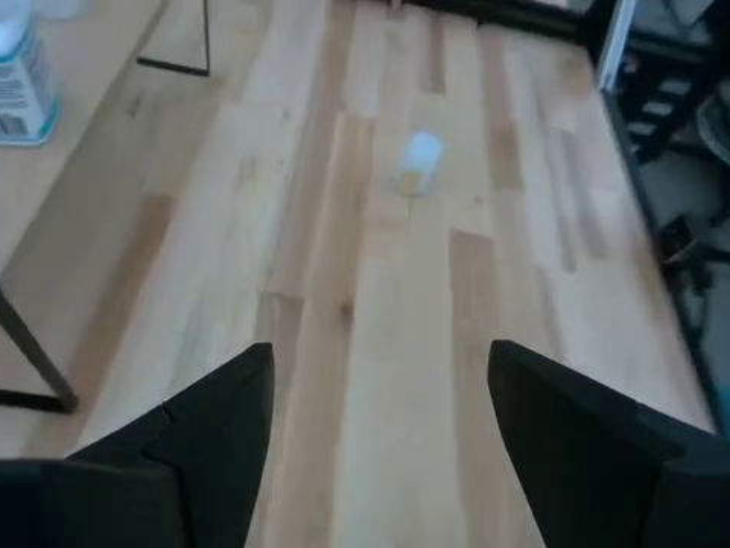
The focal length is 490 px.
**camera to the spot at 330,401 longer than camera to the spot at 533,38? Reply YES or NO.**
NO

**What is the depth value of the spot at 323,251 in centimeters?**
around 45.1 centimeters

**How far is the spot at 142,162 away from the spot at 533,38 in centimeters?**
around 61.9 centimeters

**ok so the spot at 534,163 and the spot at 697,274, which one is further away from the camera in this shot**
the spot at 534,163

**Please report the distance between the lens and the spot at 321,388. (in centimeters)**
around 37.7 centimeters

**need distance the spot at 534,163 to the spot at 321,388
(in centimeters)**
around 38.7 centimeters

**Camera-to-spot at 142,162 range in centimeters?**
around 46.2 centimeters

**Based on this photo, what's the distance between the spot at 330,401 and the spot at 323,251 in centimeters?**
around 14.1 centimeters

